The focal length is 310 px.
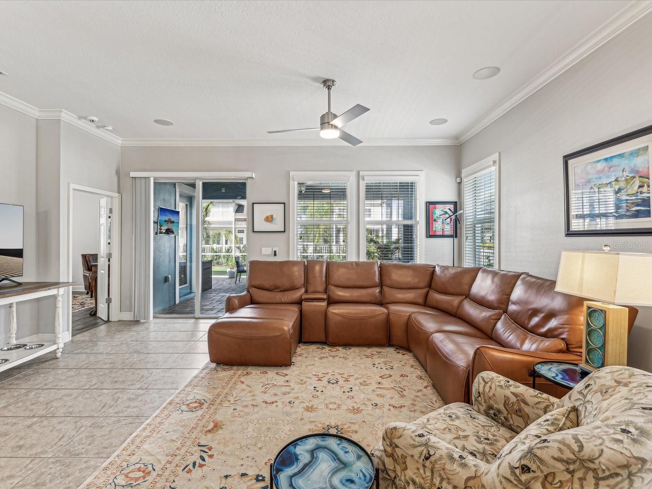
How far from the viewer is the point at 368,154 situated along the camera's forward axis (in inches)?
190

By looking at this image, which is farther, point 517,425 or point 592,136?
point 592,136

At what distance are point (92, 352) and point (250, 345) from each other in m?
1.96

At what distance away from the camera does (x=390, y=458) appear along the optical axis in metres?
1.16

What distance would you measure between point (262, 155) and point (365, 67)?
99.6 inches

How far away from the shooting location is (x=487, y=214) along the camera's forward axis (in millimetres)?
4023

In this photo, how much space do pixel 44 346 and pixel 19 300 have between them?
1.84 ft

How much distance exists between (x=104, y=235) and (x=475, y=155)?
5.75 meters

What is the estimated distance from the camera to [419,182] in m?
4.80

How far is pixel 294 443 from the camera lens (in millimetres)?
1205

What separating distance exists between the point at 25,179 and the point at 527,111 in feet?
18.4

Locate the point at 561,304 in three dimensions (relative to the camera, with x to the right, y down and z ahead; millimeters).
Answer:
(1615, 412, 2113)

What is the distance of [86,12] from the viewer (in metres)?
2.09

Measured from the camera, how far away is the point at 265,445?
1.88 meters

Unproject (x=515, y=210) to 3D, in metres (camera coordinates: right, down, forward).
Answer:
(2.08, -0.38, 3.38)

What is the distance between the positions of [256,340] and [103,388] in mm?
1302

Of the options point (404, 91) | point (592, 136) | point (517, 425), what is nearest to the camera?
point (517, 425)

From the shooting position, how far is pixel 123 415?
2201 mm

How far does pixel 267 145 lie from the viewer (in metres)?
4.85

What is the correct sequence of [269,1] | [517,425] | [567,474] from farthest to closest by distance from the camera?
[269,1], [517,425], [567,474]

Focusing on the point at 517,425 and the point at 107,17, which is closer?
the point at 517,425

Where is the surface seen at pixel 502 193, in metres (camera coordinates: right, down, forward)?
(2.08, -0.60, 3.63)

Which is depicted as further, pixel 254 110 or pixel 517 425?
pixel 254 110
